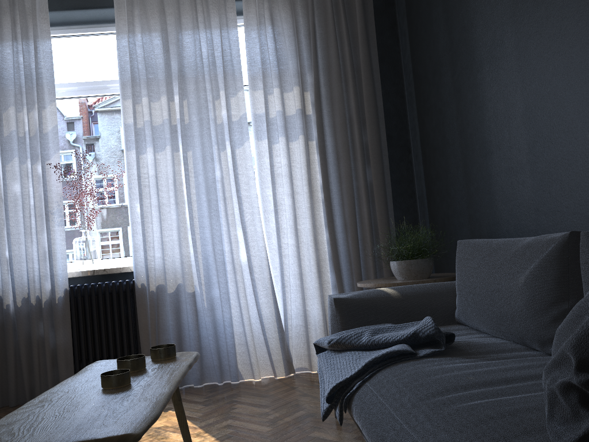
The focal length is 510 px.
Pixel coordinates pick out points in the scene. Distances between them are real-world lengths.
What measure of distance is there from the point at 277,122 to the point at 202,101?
1.76ft

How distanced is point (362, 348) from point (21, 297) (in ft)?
8.18

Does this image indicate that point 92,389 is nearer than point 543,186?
Yes

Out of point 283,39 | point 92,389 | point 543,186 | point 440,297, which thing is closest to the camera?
point 92,389

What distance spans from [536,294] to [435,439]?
28.6 inches

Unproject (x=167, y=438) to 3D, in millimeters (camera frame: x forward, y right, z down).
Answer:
(2401, -600, 986)

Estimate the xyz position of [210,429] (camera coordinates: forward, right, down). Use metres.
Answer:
(2.48, -0.41, 0.97)

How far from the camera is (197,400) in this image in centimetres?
302

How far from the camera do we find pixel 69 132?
3.85 meters

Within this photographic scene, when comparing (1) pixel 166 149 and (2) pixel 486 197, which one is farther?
(1) pixel 166 149

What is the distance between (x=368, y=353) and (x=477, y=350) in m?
0.39

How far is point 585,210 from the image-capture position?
190 centimetres

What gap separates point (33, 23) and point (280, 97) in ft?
5.71

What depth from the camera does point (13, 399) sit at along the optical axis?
3300 mm

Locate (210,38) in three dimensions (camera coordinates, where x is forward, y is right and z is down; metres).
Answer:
(3.54, -0.58, -1.32)

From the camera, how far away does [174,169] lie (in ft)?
11.4

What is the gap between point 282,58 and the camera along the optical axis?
356 cm

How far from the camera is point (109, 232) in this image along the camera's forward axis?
12.6ft

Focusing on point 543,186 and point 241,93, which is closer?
point 543,186

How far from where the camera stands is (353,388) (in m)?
1.68

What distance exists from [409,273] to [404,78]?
178 cm

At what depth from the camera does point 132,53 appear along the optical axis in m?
3.49

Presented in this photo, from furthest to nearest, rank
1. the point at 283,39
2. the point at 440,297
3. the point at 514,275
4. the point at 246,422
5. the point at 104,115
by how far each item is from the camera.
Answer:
the point at 104,115 > the point at 283,39 > the point at 246,422 > the point at 440,297 > the point at 514,275
